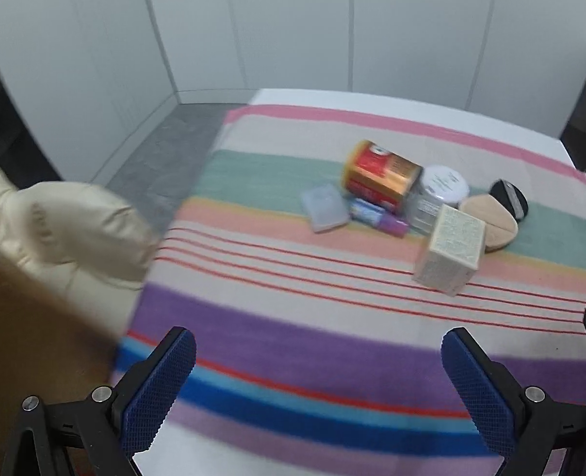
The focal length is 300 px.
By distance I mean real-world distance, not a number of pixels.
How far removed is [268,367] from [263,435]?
2.18 inches

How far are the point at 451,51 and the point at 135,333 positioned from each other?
114.0 centimetres

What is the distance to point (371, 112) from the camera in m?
0.391

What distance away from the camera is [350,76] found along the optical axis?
102.0 centimetres

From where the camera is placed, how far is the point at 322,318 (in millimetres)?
235

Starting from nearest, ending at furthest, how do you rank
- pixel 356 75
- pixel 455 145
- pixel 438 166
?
pixel 438 166
pixel 455 145
pixel 356 75

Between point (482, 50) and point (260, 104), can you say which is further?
point (482, 50)

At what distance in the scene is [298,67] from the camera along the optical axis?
1.062 meters

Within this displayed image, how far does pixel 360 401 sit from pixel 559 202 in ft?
1.160

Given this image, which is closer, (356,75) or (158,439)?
(158,439)

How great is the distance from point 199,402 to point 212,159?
28.1 cm

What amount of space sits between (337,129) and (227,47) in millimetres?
1021

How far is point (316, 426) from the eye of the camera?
0.187 m

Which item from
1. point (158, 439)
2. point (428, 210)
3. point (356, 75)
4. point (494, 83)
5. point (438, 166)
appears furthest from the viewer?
point (356, 75)

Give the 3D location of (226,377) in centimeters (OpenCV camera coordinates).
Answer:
(-5.4, 10.9, 21.3)

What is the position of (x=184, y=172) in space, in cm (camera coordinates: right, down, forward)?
(-41.7, -25.0, 107.0)

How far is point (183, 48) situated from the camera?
3.636 feet

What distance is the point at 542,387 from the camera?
0.166 metres

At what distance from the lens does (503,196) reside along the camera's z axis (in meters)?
0.269

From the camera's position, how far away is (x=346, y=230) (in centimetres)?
28.1

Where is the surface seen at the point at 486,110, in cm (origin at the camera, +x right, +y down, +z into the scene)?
(73.5, -50.4, 89.4)

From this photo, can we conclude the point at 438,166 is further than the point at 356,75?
No

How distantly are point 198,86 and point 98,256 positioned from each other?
126.8 centimetres
